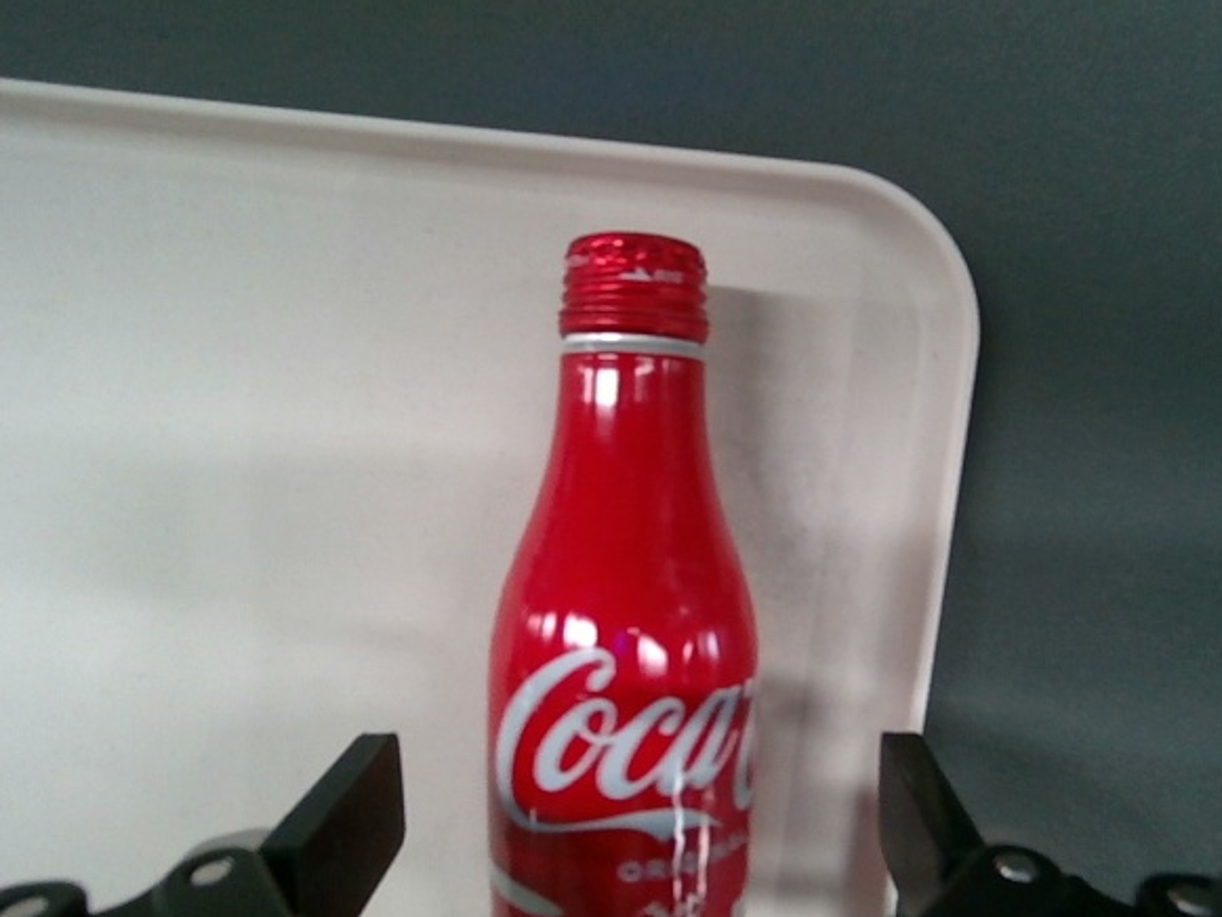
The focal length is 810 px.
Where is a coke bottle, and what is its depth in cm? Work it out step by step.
Location: (625, 680)
Endpoints: (501, 600), (751, 609)
Size in pixels = √((751 - 501)² + (609 - 600)²) = 250 px
Actual size ≈ 4.3 cm
Distance = focal length × actual size / size in pixels = 810 × 4.3 / 250 = 13.9 cm
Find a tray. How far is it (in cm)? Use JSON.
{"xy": [253, 385], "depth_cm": 18.7}
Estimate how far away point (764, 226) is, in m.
0.179
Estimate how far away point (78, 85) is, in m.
0.187
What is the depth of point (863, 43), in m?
0.177
